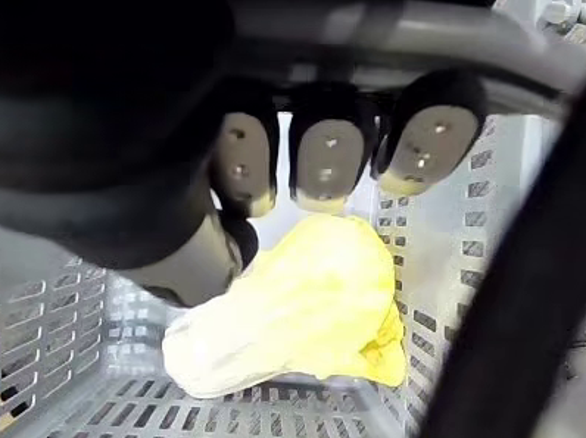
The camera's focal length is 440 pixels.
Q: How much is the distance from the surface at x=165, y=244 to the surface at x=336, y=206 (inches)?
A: 1.9 inches
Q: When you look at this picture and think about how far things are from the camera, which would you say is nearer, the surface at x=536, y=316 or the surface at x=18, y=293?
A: the surface at x=536, y=316
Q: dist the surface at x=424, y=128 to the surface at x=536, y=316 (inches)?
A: 1.6 inches
